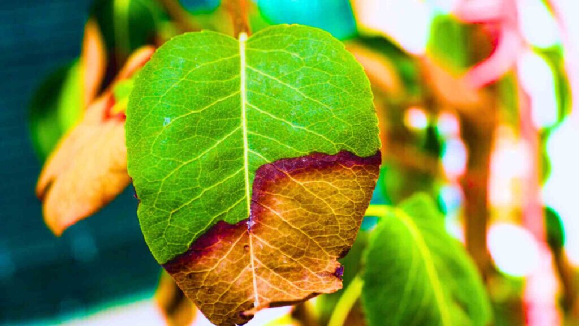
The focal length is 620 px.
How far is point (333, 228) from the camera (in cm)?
11.8
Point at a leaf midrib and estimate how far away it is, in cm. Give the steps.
Pixel: (245, 158)
Edge pixels: (241, 35), (255, 306)
Span in pixels = √((255 − 241)² + (306 − 35)²) = 271 px
True span ≈ 5.6 cm
Depth = focal length × true span / span in pixels = 620 × 5.6 / 271 = 12.8 cm
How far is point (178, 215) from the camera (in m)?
0.12
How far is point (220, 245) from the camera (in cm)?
11.7
